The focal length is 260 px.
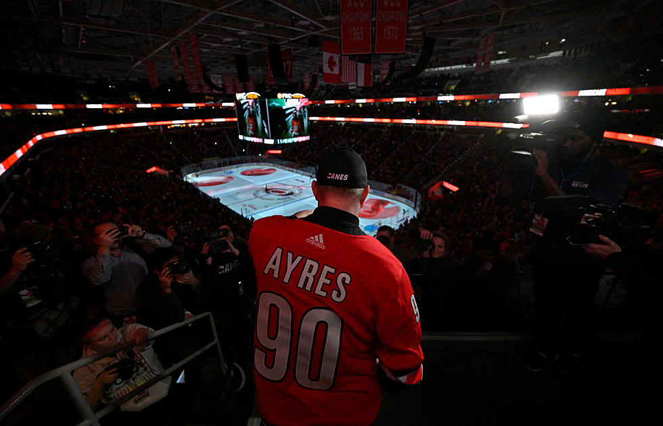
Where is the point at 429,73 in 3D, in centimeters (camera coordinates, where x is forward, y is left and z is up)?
(3177, -1195, 1708)

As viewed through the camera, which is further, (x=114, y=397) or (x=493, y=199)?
(x=493, y=199)

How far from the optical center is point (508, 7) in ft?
35.0

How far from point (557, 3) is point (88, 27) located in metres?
23.4

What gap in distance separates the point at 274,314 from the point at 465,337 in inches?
118

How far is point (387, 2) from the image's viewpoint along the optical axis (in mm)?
7477

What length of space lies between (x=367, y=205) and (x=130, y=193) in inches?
552

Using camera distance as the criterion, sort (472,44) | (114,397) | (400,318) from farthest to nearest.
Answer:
(472,44) > (114,397) > (400,318)

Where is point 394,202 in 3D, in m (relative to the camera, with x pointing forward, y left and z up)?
(19.97, -4.86, 0.81)

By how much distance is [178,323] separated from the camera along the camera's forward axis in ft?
8.52

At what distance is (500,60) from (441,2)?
16.9 meters

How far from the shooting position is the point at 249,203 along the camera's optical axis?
20344 mm

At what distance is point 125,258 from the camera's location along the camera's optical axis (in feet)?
11.6

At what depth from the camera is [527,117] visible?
324cm

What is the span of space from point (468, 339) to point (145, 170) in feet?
89.1

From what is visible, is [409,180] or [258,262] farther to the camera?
[409,180]

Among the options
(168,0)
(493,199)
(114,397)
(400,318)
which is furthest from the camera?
(493,199)

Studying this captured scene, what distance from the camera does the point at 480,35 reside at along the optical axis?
53.8 ft

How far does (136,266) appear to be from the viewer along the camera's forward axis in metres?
3.56

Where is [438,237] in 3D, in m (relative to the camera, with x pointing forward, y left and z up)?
(4.22, -1.73, -0.40)

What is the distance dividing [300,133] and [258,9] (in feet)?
29.5

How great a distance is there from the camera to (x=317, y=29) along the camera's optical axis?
15.1m

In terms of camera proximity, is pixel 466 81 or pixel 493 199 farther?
pixel 466 81
